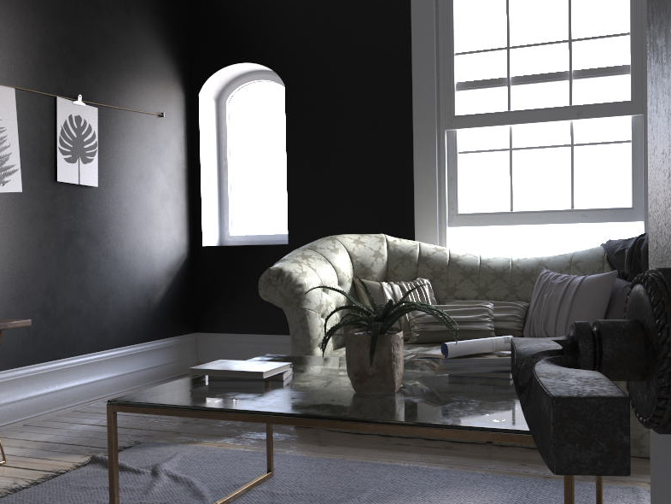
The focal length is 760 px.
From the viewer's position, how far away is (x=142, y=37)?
6019mm

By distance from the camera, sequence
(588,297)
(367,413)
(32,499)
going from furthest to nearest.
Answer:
(588,297), (32,499), (367,413)

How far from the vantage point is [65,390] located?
201 inches

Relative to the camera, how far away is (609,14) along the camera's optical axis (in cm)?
519

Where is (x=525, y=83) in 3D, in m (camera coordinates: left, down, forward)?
(-1.36, -1.20, 5.42)

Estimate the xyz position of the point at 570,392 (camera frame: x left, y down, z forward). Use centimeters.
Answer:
(-6, 4, 21)

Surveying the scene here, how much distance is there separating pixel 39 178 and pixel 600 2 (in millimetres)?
3957

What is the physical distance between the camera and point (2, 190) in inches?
185

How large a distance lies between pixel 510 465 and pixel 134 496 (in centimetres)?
172

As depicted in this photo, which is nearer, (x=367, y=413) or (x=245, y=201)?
(x=367, y=413)

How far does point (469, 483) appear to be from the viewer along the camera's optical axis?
3272 mm

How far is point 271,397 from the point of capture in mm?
2422

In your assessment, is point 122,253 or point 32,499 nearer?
point 32,499

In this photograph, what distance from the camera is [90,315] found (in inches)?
213

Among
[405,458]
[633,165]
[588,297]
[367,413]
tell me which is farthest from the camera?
[633,165]

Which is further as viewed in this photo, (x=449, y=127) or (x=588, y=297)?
(x=449, y=127)

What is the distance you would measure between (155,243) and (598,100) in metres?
3.52

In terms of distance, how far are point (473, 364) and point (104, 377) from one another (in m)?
3.61

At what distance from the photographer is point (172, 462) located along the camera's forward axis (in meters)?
3.67

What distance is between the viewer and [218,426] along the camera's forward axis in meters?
4.46

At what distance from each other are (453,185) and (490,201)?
296 mm

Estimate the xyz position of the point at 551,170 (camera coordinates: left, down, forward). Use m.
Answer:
(-1.54, -0.58, 5.41)

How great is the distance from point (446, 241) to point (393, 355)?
10.7ft
